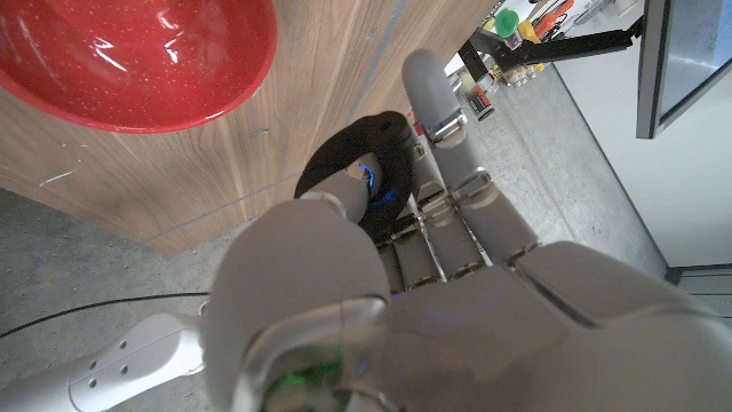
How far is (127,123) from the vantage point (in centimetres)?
20.9

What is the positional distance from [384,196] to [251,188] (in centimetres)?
57.8

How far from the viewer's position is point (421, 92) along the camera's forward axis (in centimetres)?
10.0

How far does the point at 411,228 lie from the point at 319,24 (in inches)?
11.14

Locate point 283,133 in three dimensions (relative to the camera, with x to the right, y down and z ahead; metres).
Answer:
(-0.156, -0.145, 0.469)

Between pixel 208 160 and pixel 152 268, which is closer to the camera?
pixel 208 160

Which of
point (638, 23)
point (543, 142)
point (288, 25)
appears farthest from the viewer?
point (543, 142)

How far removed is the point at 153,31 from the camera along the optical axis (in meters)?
0.205

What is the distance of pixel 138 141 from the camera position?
300 mm

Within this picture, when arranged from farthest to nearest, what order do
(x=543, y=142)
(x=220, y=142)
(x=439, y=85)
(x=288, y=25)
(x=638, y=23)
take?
(x=543, y=142) > (x=638, y=23) > (x=220, y=142) > (x=288, y=25) > (x=439, y=85)

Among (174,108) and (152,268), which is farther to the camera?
(152,268)

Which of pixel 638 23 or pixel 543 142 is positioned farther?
pixel 543 142

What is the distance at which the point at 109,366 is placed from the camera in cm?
27.1

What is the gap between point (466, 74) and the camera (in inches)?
43.74

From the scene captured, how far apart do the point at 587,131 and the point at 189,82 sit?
2.414 metres

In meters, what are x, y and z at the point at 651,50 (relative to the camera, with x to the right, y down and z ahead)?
(0.483, -0.262, 0.432)

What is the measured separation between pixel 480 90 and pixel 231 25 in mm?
1165

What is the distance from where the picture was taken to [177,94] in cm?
23.4

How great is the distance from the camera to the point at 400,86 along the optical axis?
1.874ft

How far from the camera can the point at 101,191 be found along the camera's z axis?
0.341 m

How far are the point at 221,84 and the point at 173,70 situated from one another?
0.038 meters

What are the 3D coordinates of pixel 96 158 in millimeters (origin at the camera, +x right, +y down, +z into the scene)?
(-308, -63, 288)

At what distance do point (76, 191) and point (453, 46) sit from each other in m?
0.663
